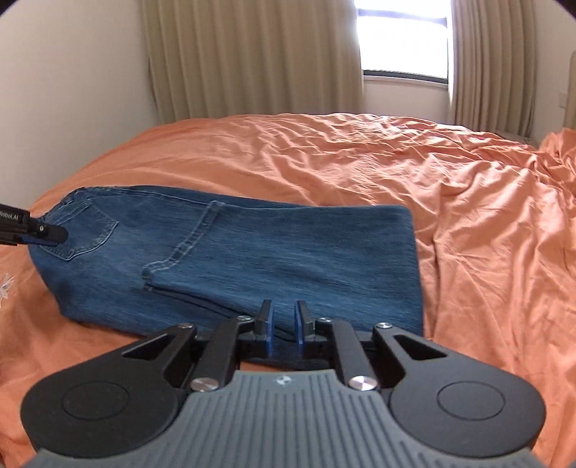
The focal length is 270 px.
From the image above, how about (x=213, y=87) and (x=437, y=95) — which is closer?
(x=437, y=95)

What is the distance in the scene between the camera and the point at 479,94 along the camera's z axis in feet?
3.403

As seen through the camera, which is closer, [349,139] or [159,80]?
[349,139]

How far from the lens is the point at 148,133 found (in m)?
0.914

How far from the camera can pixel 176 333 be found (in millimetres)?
80

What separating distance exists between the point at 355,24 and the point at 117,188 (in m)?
1.390

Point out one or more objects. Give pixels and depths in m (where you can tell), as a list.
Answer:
- bright window (404, 36)
- orange bedspread (467, 223): 0.311 m

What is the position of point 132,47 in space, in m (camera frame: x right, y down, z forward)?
(-0.999, -1.268, 1.167)

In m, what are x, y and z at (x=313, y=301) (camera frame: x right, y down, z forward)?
(0.024, 0.053, 0.237)

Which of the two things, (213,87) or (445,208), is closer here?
(445,208)

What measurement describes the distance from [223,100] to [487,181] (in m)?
1.523

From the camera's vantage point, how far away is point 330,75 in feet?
4.110

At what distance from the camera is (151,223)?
1.220 ft

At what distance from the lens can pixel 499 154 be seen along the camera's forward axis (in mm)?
531

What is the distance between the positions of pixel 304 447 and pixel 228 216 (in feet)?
1.107

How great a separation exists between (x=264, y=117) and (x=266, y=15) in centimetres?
81.8

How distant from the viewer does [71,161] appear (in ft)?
3.227

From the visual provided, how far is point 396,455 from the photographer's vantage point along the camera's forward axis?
3.3 centimetres
